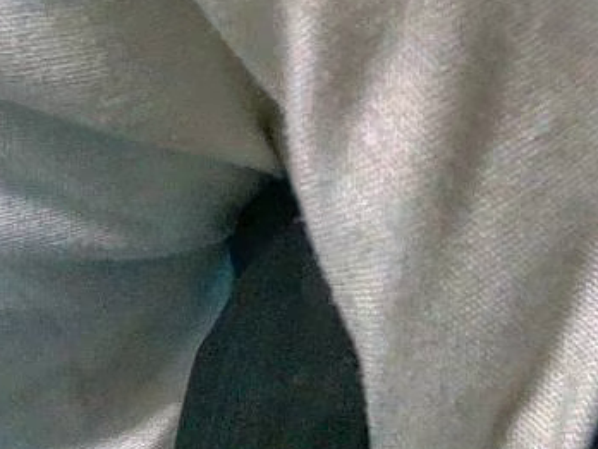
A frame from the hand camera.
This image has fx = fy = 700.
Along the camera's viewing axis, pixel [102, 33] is 2 inches out.
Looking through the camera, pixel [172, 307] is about 4 inches away.
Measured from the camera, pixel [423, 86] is 2 inches away.
